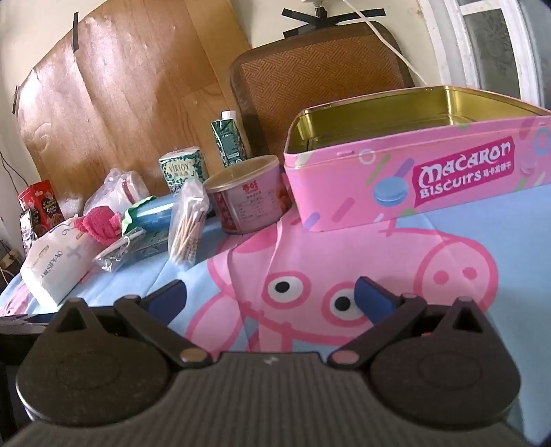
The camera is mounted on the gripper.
The distance between the lens and the point at column 310, row 195 is 0.197 m.
Along the camera's viewing axis, the point at column 378, row 154 is 0.167 m out.
The point at column 207, row 341 sits 0.148 m from the camera.
Between the point at column 422, row 318 and the point at column 154, row 151, the one closer to the camera is the point at column 422, row 318.
Of the point at column 202, row 178 and the point at column 120, row 129, the one sitting further away is the point at column 120, row 129.
